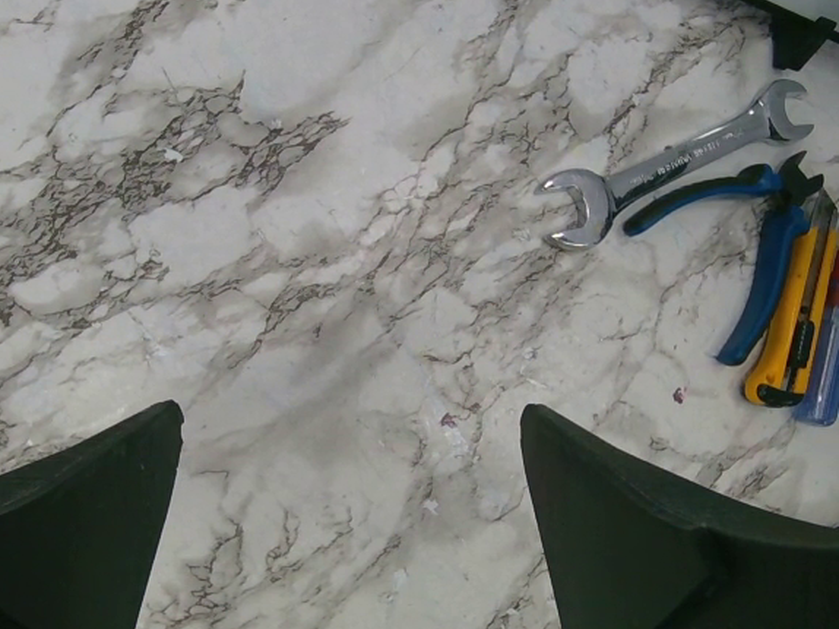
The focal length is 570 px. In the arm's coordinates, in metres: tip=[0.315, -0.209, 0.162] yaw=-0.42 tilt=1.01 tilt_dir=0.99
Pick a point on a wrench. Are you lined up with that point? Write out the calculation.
Wrench: pixel (600, 198)
Where the gripper would land if lowered vertically: (289, 414)
Error right in the image ≈ 0.177 m
Error up in the image ≈ 0.125 m
Image right, in the arm's axes = (cos(yaw), sin(yaw)) = (cos(-0.42), sin(-0.42)) = (0.913, -0.408)
Image up, in the arm's axes = (-sin(yaw), cos(yaw)) = (0.408, 0.913)
Move = error right * image right + error up * image up = 0.177 * (0.913, -0.408) + 0.125 * (0.408, 0.913) = (0.213, 0.042) m
Target = tip + move = (0.315, -0.209) + (0.213, 0.042) = (0.528, -0.167) m
Length of the move = sqrt(0.213^2 + 0.042^2) = 0.217 m
Lined up (within 0.02 m)? 0.217 >= 0.02, so no
